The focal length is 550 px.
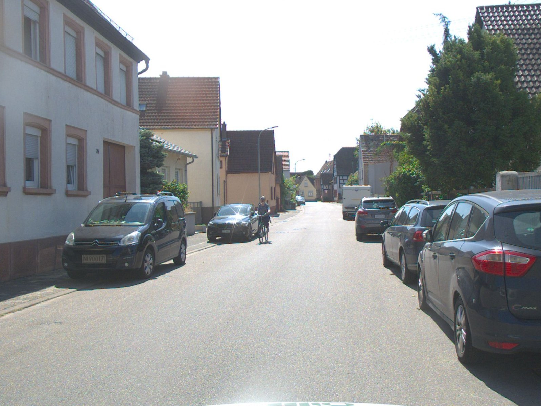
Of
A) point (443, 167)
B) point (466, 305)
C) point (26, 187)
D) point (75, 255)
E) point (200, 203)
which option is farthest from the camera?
point (200, 203)

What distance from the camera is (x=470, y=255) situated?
520cm

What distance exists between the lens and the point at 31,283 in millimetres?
11401

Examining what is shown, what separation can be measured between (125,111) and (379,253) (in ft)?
30.6

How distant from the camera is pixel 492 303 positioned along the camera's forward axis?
4720 millimetres

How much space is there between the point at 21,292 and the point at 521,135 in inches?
556

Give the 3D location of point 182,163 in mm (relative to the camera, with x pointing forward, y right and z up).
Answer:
(32989, -5321, 2257)

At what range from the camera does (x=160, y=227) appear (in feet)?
41.2

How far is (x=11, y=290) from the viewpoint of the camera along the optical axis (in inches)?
411

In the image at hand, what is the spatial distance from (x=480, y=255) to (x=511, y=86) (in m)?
14.1

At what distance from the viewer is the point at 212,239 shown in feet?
76.3

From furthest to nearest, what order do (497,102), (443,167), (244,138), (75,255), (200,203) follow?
(244,138)
(200,203)
(443,167)
(497,102)
(75,255)

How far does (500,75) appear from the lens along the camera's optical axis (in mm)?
17042

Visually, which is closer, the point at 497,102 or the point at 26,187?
the point at 26,187

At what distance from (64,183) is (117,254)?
3.76 meters

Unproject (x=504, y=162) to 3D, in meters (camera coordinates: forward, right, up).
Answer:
(17.07, 7.37, 1.23)

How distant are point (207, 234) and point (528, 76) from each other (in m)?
15.6

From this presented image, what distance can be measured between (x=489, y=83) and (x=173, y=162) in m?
19.2

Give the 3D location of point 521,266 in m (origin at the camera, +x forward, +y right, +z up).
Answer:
(4.59, 2.13, -0.51)

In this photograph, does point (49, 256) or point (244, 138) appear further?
point (244, 138)

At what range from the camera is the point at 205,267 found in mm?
13713

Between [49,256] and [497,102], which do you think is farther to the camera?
[497,102]

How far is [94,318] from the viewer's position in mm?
7680
